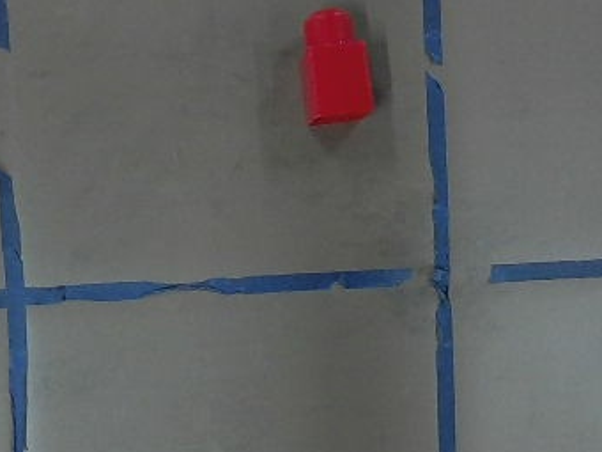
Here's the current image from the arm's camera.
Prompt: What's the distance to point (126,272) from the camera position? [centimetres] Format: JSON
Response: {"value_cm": 44.8}

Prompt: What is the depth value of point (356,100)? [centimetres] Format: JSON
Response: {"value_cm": 43.5}

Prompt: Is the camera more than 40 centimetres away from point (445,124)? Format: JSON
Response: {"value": true}

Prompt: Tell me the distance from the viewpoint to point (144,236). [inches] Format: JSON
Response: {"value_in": 17.7}

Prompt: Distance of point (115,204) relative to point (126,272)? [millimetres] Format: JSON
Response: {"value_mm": 37}

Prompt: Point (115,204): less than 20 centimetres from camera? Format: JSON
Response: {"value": false}

